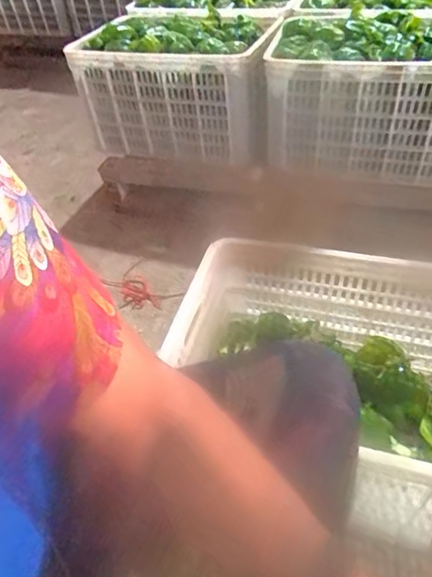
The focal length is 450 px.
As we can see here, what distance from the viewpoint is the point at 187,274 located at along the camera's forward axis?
117.9cm

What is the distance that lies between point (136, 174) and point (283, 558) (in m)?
1.156

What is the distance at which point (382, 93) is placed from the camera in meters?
0.963

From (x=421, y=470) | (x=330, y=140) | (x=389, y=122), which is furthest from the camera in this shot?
(x=330, y=140)

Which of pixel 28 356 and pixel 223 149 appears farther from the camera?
pixel 223 149

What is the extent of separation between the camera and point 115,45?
1093mm

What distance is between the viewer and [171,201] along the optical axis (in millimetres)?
1251

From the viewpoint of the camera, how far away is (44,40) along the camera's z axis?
1.979 metres

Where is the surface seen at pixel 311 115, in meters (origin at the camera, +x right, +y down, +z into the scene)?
(0.226, -0.411, 1.071)

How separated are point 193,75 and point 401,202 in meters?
0.595

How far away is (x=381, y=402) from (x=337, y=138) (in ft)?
2.084

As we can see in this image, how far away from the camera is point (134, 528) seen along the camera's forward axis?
0.283m

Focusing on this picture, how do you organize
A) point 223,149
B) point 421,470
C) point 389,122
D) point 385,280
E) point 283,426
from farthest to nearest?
point 223,149 → point 389,122 → point 385,280 → point 421,470 → point 283,426

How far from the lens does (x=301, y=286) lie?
85.1 cm

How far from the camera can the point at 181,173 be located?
4.258 ft

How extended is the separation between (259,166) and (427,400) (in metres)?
0.736

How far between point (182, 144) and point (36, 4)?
1.237 m

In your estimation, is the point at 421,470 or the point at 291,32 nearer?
the point at 421,470

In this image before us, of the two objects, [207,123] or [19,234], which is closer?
[19,234]

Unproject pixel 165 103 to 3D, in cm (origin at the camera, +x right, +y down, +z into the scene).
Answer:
(-12.7, -46.8, 114.2)

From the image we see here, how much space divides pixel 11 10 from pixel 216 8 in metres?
1.274

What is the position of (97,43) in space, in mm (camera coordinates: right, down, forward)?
(-291, -603, 1108)

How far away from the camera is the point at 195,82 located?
1.065m
